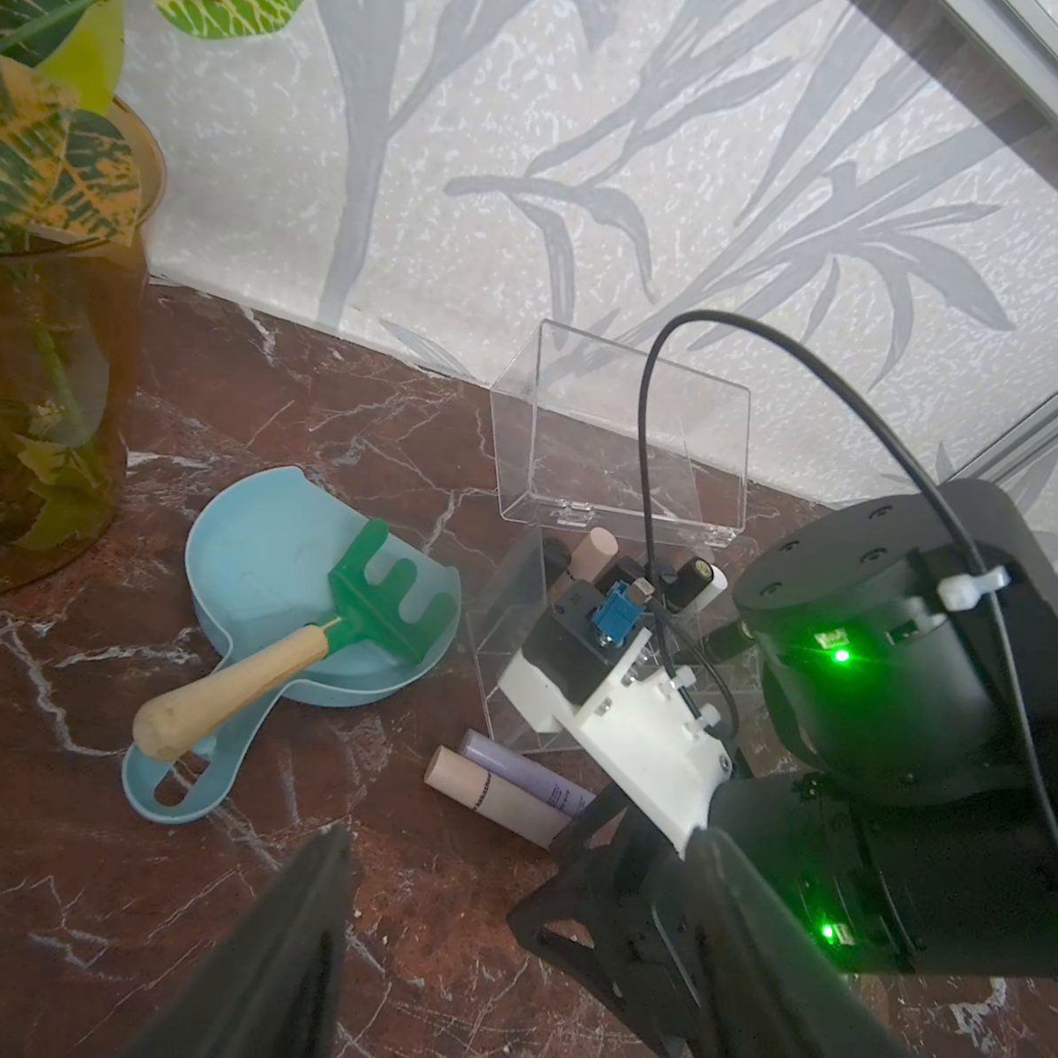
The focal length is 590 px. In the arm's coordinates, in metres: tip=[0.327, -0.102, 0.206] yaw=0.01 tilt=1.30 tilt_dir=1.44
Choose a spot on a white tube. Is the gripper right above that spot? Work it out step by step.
White tube: at (455, 777)
Spot straight below the gripper: (273, 1041)
Error right in the picture ≈ 0.058 m
Error up in the picture ≈ 0.095 m
Picture right, in the arm's axes = (cos(yaw), sin(yaw)) = (cos(0.01), sin(0.01)) = (1.000, 0.010)
Picture up, in the arm's axes = (-sin(yaw), cos(yaw)) = (-0.010, 1.000)
Move = error right * picture right + error up * picture up = 0.058 * (1.000, 0.010) + 0.095 * (-0.010, 1.000) = (0.057, 0.096) m
New position = tip + move = (0.327, -0.102) + (0.057, 0.096) = (0.384, -0.006) m
Length of the move = sqrt(0.057^2 + 0.096^2) = 0.112 m
Lined up (within 0.02 m)? 0.112 >= 0.02, so no
